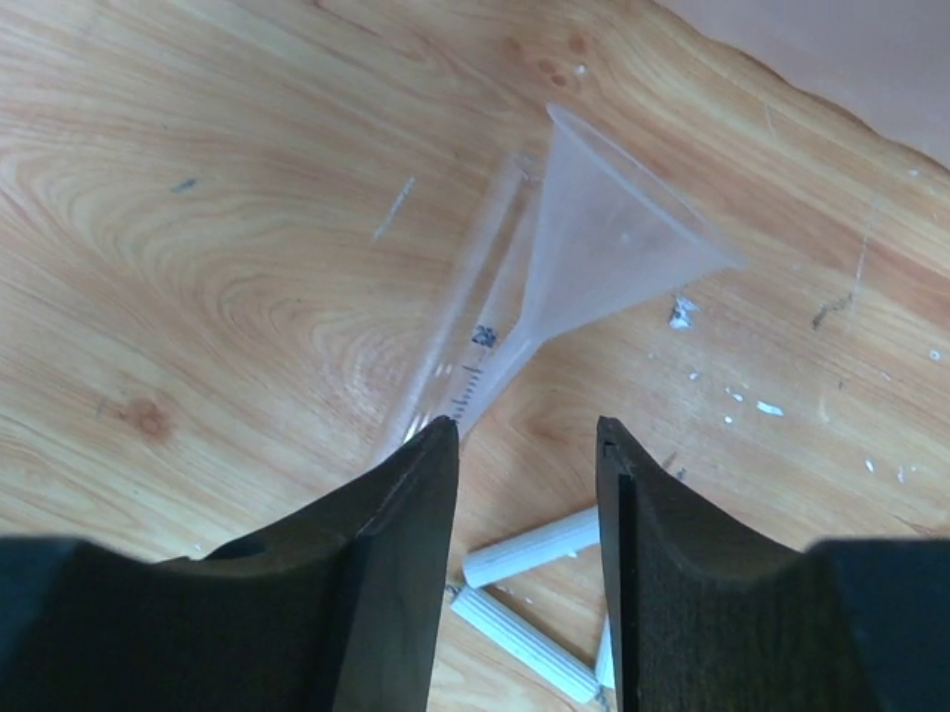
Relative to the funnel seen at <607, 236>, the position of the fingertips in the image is lower.
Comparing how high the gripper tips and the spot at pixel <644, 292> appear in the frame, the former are lower.
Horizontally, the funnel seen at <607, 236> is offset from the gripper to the right.
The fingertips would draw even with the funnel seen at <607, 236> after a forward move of 3in.
